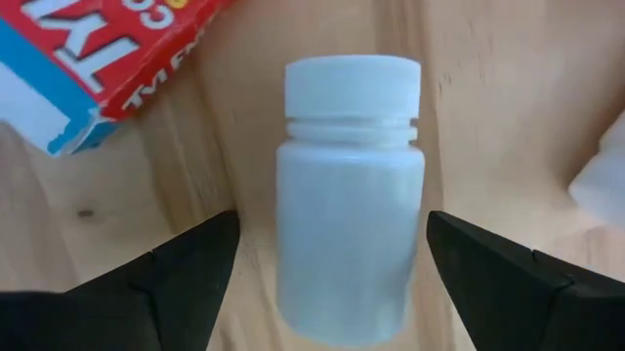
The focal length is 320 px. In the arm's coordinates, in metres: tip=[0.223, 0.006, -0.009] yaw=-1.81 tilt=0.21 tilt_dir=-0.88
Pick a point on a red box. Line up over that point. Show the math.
Red box: pixel (107, 49)
Where the gripper would land: (341, 230)
Offset right in the image ≈ -0.063 m
Offset up in the image ≈ 0.055 m
Image right, in the arm's axes = (cos(yaw), sin(yaw)) = (cos(-1.81), sin(-1.81)) = (-0.237, -0.972)
Image up, in the arm's axes = (-sin(yaw), cos(yaw)) = (0.972, -0.237)
Move = offset right * image right + offset up * image up = -0.063 * (-0.237, -0.972) + 0.055 * (0.972, -0.237) = (0.068, 0.048) m
Target = tip + move = (0.223, 0.006) + (0.068, 0.048) = (0.291, 0.054) m
Distance to move = sqrt(0.068^2 + 0.048^2) = 0.083 m
Lined up already (within 0.02 m)? 0.083 >= 0.02, so no
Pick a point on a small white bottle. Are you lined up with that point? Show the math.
Small white bottle: pixel (349, 195)
Where the gripper would land: (341, 230)
Offset right in the image ≈ -0.004 m
Offset up in the image ≈ 0.019 m
Image right, in the arm's axes = (cos(yaw), sin(yaw)) = (cos(-1.81), sin(-1.81)) = (-0.237, -0.972)
Image up, in the arm's axes = (-sin(yaw), cos(yaw)) = (0.972, -0.237)
Move = offset right * image right + offset up * image up = -0.004 * (-0.237, -0.972) + 0.019 * (0.972, -0.237) = (0.019, -0.001) m
Target = tip + move = (0.223, 0.006) + (0.019, -0.001) = (0.242, 0.005) m
Distance to move = sqrt(0.019^2 + (-0.001)^2) = 0.019 m
Lined up (within 0.02 m)? 0.019 < 0.02, so yes
